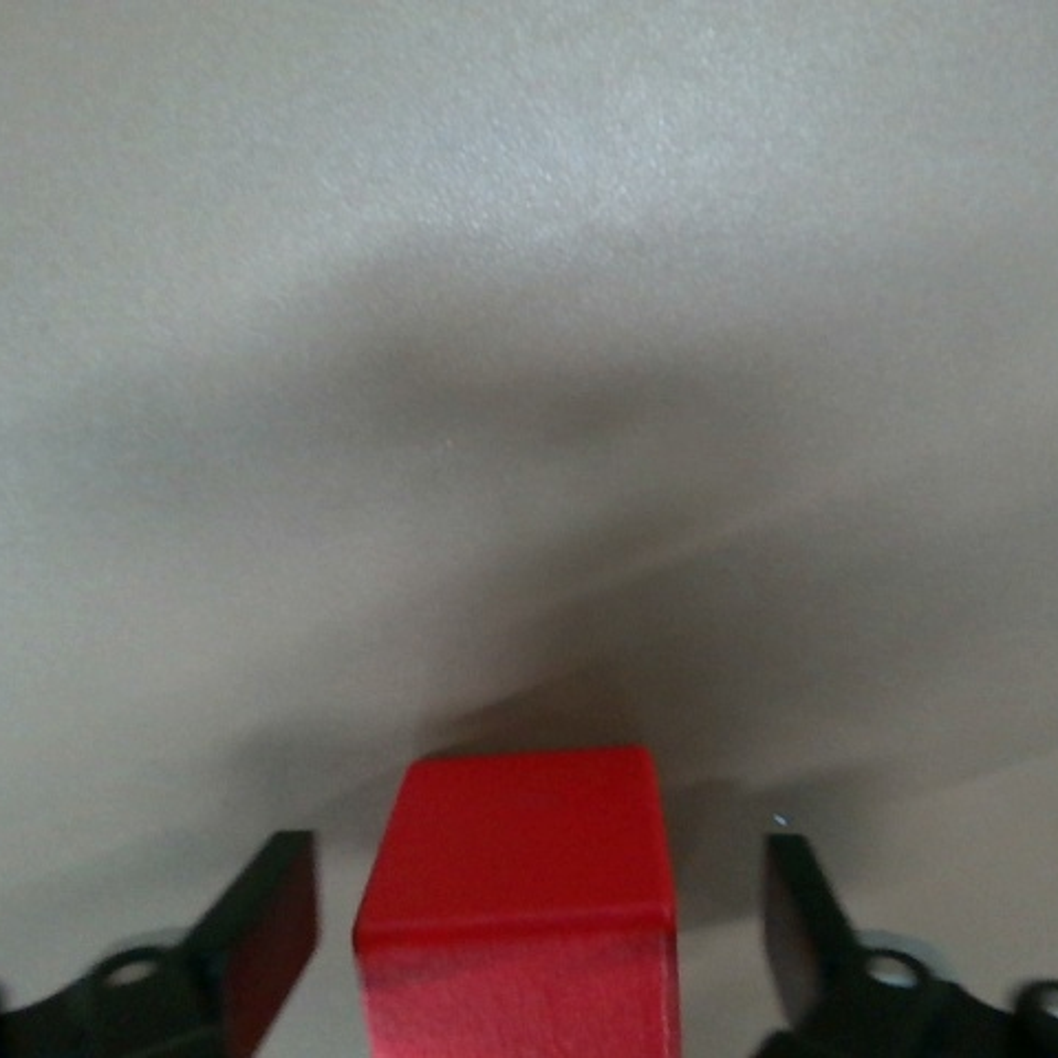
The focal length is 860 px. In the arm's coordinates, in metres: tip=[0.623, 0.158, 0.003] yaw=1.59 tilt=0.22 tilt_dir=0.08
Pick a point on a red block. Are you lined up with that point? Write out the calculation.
Red block: at (521, 882)
Going straight down, the gripper lands at: (541, 861)
Error right in the picture ≈ -0.002 m
Error up in the picture ≈ 0.014 m, after correcting for the viewing angle (in raw pixels, the point is below the landing spot)
Picture right, in the arm's axes = (cos(yaw), sin(yaw)) = (cos(1.59), sin(1.59)) = (-0.019, 1.000)
Picture up, in the arm's axes = (-sin(yaw), cos(yaw)) = (-1.000, -0.019)
Move = error right × picture right + error up × picture up = -0.002 × (-0.019, 1.000) + 0.014 × (-1.000, -0.019) = (-0.014, -0.002) m
Goal = tip + move = (0.623, 0.158) + (-0.014, -0.002) = (0.609, 0.156) m
Length of the move = √((-0.014)² + (-0.002)²) = 0.014 m
Lined up (within 0.02 m)? 0.014 < 0.02, so yes
